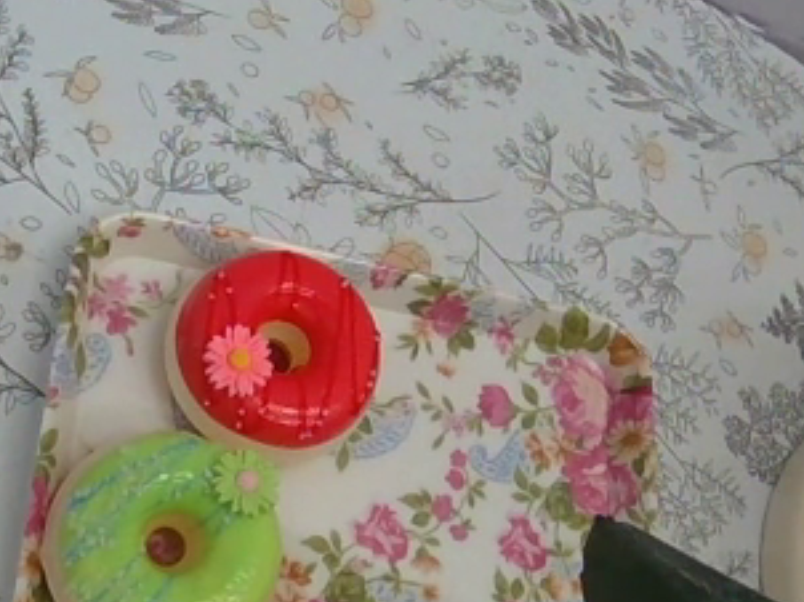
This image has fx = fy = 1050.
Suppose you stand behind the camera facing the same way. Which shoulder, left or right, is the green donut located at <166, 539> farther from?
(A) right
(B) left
(A)
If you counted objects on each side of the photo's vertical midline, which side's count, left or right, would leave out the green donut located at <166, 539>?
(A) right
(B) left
(A)
